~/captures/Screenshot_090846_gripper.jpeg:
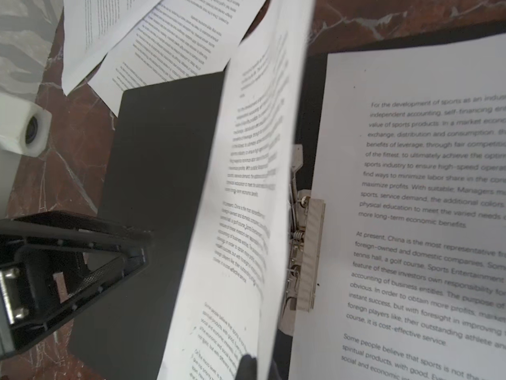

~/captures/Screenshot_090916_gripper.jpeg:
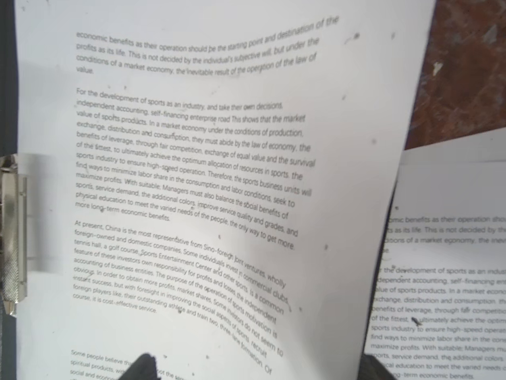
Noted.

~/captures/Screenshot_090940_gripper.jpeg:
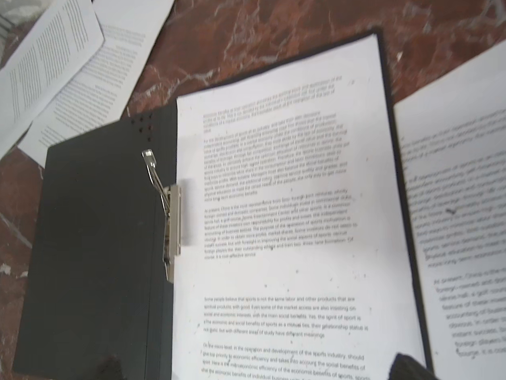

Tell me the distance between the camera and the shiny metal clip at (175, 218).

Around 27.3 cm

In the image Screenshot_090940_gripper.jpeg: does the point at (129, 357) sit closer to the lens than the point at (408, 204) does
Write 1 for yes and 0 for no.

0

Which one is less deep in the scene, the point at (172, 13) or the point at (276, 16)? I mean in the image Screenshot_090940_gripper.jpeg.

The point at (276, 16)

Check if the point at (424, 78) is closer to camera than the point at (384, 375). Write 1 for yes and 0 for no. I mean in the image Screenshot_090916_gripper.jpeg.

0

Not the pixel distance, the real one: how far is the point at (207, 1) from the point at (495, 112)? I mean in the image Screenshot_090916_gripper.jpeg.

Around 16.4 cm

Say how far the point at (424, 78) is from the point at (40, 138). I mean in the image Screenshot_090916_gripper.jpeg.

Around 21.9 cm

